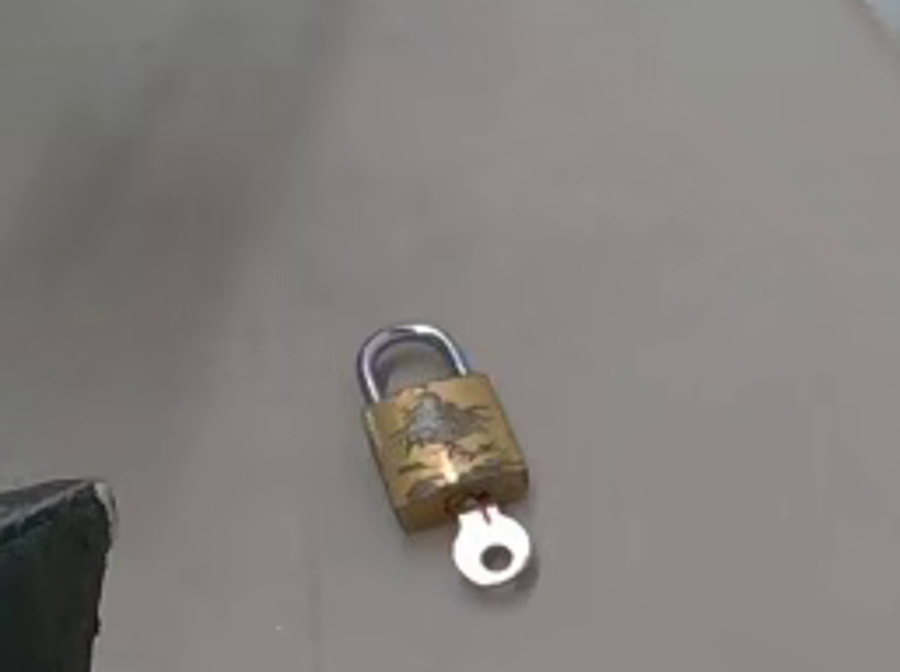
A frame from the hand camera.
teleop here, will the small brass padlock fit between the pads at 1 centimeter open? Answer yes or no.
no

